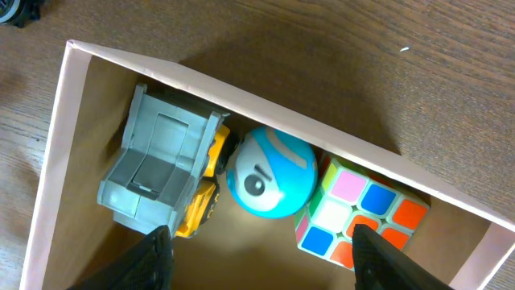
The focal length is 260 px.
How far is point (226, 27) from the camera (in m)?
0.188
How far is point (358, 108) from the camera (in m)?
0.192
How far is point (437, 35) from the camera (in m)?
0.177
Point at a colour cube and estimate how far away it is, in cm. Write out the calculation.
Pixel: (356, 198)
Edge pixels: (312, 199), (406, 242)
Apparent size = sqrt((406 - 312)**2 + (242 - 199)**2) = 103 px
Physical size ~ 5.9 cm
Distance = focal length * physical size / apparent size = 260 * 5.9 / 103 = 14.9 cm
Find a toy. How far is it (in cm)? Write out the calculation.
Pixel: (272, 174)
Edge pixels: (236, 158), (312, 192)
Apparent size = sqrt((312 - 236)**2 + (192 - 158)**2) = 83 px
Physical size ~ 4.9 cm
Distance = focal length * physical size / apparent size = 260 * 4.9 / 83 = 15.3 cm
